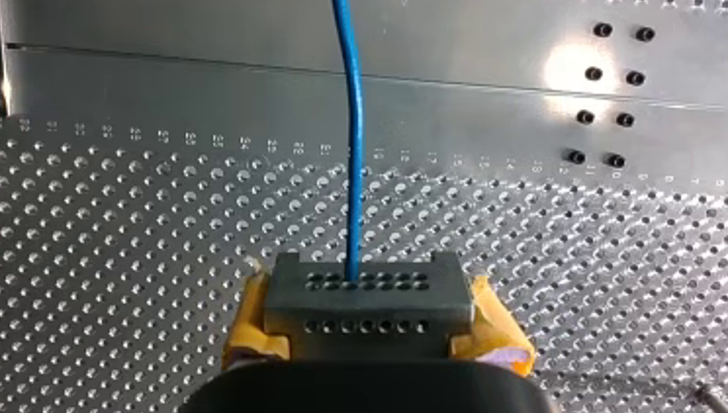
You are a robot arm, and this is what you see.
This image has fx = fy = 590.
Distance of the spot at pixel (235, 294) from camera < 9.5 inches?
a: No
b: Yes
Answer: a
Let me know the depth of the spot at pixel (586, 128).
a: 33.5 inches
b: 8.8 inches
c: 65.3 inches
d: 17.2 inches
Answer: d
How far off is the spot at pixel (53, 145) from whoever took this picture?
a: 28.1 inches
b: 17.1 inches
Answer: b
What's the distance to the spot at pixel (595, 63) from the camera position?
a: 31.7 inches
b: 16.7 inches
Answer: b
What's the depth to the spot at pixel (529, 63)?
a: 10.8 inches
b: 16.6 inches
Answer: b
What is the distance between the camera and the spot at pixel (562, 255)?
a: 40.1 inches
b: 191.1 inches
c: 18.3 inches
d: 87.5 inches
Answer: c
